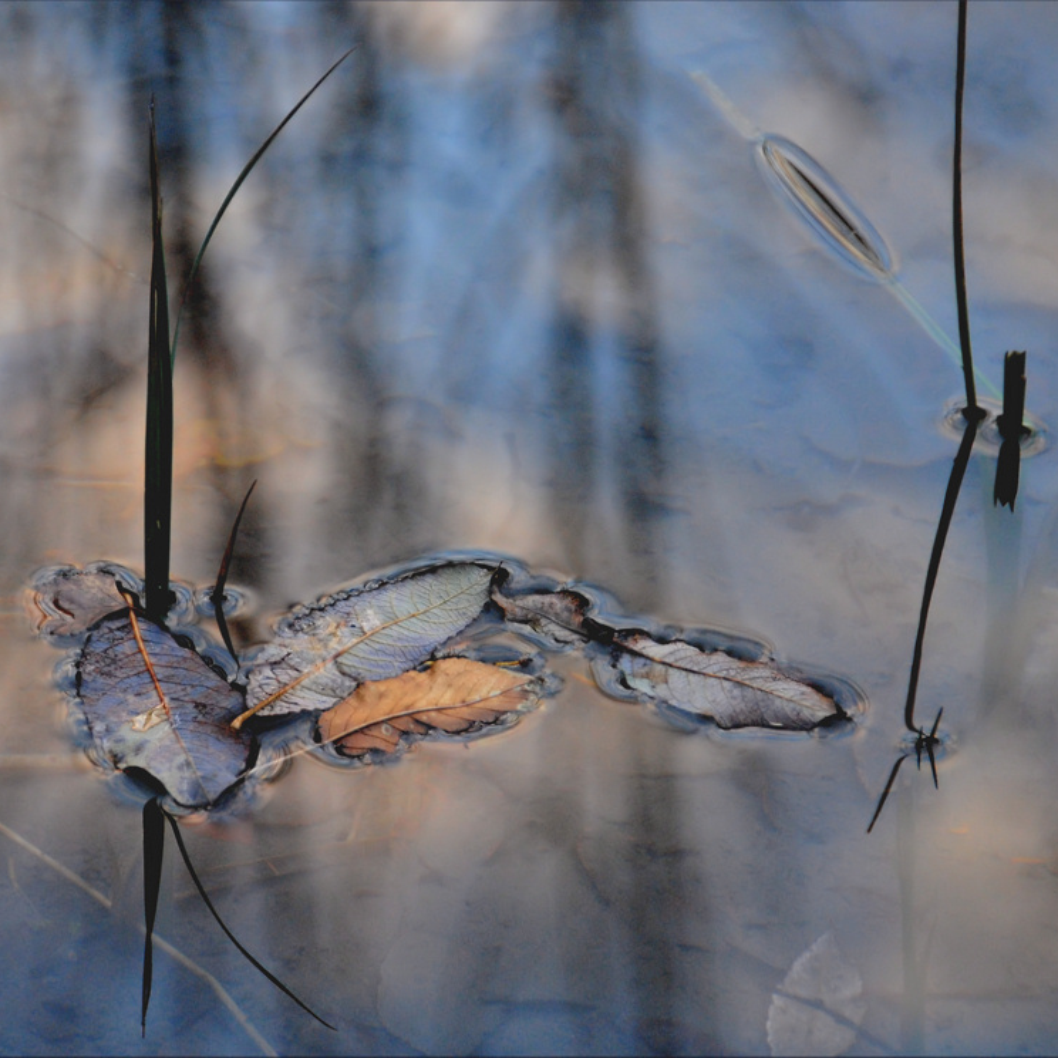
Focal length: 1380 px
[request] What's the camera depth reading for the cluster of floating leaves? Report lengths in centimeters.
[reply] 39.9cm
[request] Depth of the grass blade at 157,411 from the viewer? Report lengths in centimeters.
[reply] 38.7cm
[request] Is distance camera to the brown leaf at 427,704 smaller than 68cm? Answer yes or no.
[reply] yes
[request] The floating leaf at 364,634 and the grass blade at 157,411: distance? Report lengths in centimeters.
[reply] 8.9cm
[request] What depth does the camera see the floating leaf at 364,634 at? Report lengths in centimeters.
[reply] 40.8cm
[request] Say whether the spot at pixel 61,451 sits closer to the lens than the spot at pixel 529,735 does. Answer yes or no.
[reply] no
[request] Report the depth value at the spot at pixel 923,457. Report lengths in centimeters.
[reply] 46.3cm
